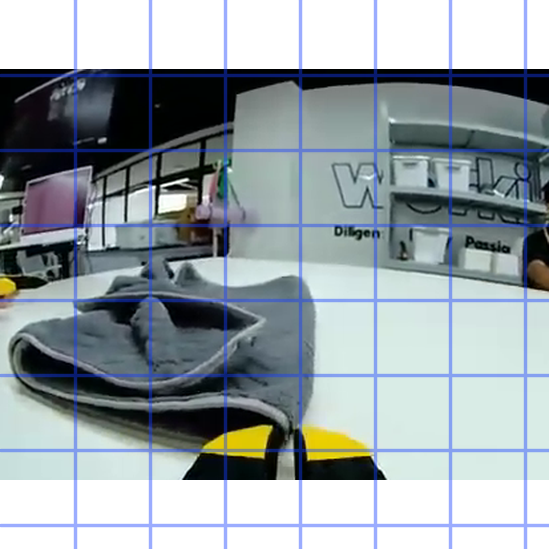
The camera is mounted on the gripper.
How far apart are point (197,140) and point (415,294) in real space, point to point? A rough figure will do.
~15 feet
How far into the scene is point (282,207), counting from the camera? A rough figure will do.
~9 feet
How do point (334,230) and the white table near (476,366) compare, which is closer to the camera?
The white table near (476,366)
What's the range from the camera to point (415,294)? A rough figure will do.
~2 feet
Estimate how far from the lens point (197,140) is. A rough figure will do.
~13 feet
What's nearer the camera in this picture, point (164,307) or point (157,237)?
Point (164,307)
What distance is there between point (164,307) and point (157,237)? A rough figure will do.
~8 feet
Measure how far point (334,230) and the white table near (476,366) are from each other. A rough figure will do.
~9 feet
